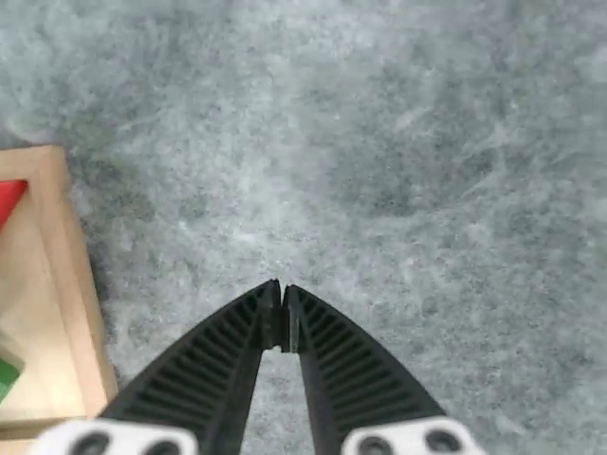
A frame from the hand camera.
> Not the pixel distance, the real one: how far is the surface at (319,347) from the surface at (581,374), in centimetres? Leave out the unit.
13.1
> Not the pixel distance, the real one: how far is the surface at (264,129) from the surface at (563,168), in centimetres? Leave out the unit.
10.8
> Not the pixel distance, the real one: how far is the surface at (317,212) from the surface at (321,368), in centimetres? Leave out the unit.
7.5
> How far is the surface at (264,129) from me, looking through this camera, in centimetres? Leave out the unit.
15.3
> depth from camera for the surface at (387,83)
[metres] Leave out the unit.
0.149
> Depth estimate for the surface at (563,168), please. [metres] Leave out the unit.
0.154
